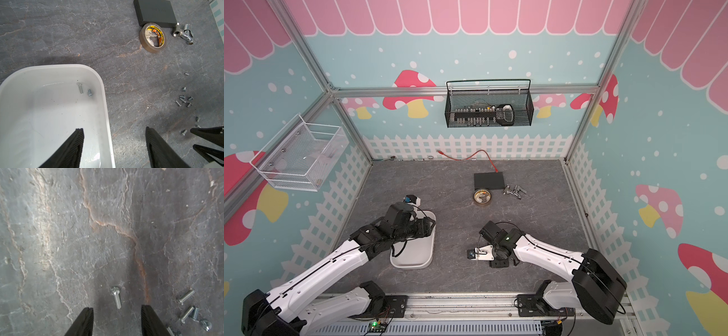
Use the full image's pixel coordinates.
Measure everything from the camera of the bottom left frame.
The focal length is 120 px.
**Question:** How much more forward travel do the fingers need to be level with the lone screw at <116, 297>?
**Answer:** Approximately 3 centimetres.

